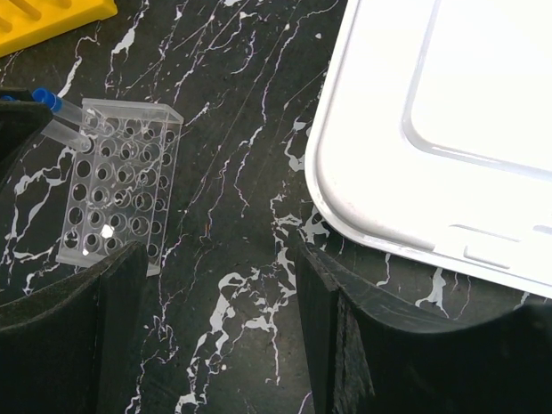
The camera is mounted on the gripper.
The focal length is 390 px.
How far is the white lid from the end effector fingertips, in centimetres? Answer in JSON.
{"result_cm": 9.4}
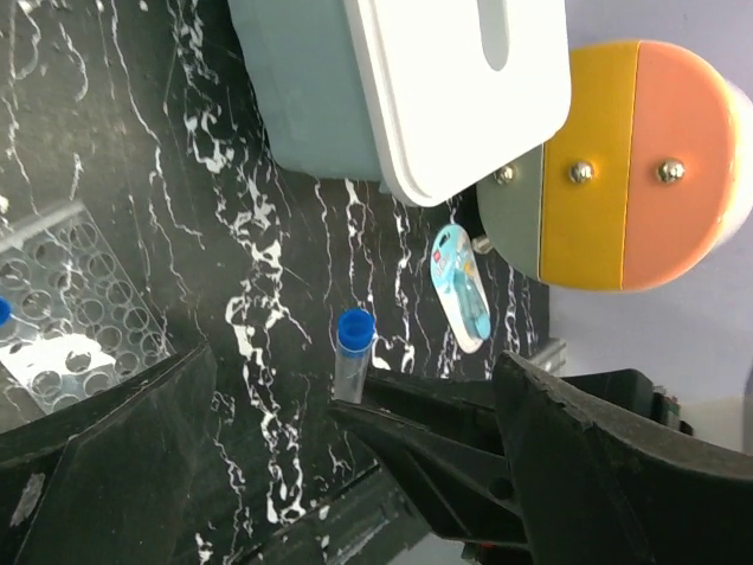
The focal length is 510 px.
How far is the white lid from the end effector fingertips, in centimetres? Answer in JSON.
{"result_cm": 20.2}
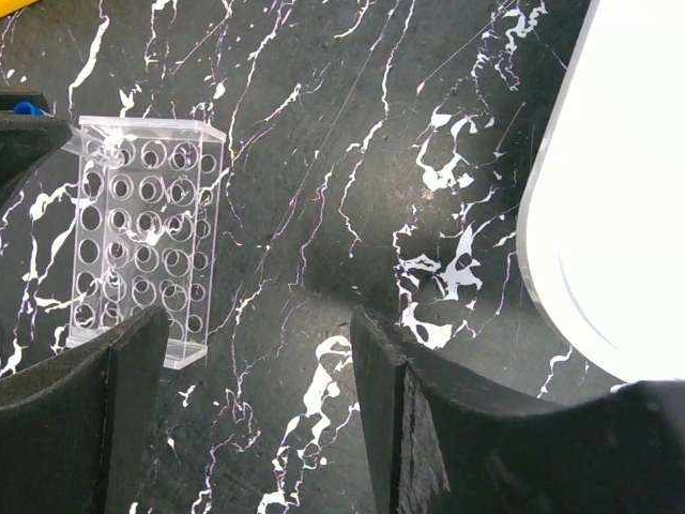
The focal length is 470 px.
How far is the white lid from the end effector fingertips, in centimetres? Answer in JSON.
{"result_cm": 10.1}
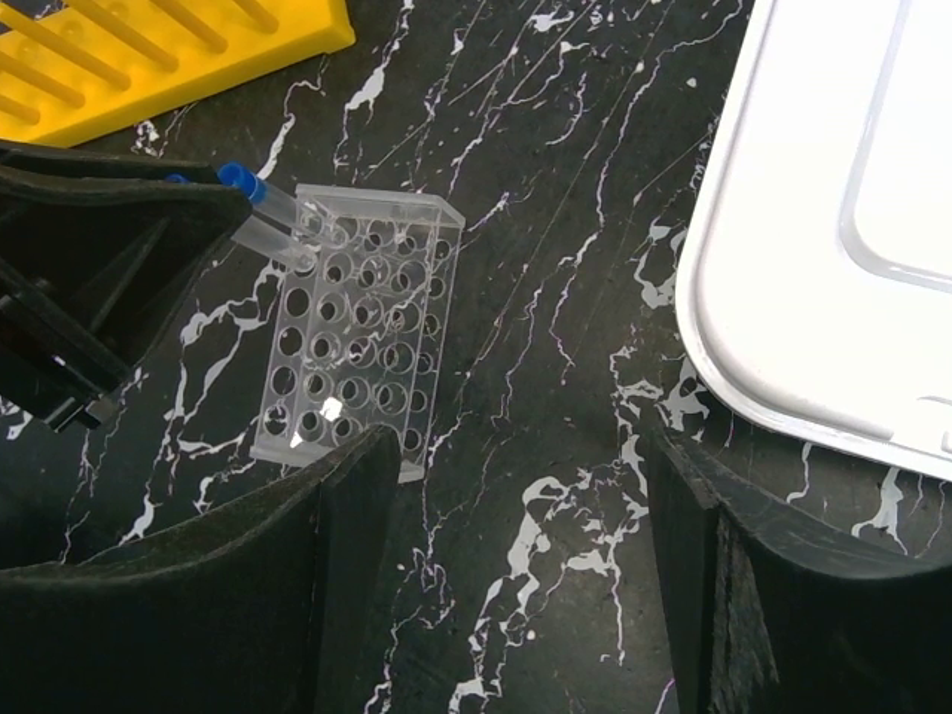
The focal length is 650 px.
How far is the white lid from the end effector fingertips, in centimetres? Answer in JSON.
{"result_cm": 9.6}
